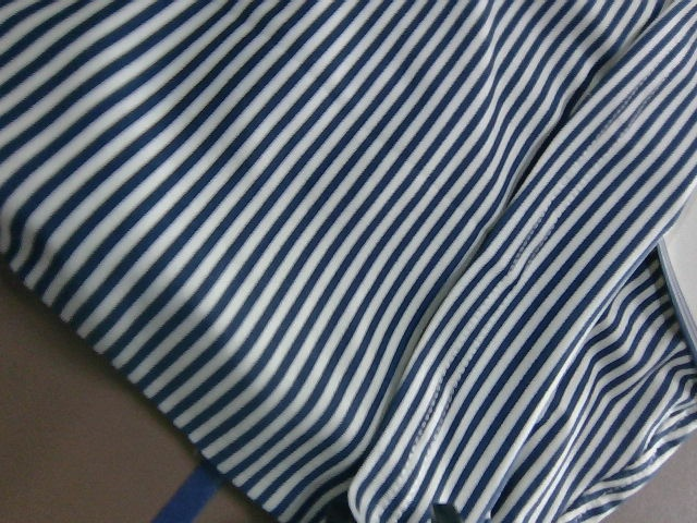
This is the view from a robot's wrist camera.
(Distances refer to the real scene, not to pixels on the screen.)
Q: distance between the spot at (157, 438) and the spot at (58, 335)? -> about 46 mm
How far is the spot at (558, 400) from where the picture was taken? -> about 195 mm
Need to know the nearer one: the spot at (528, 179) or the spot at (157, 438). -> the spot at (157, 438)
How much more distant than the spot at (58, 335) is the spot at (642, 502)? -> about 55 mm
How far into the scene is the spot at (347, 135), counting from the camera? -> about 174 mm
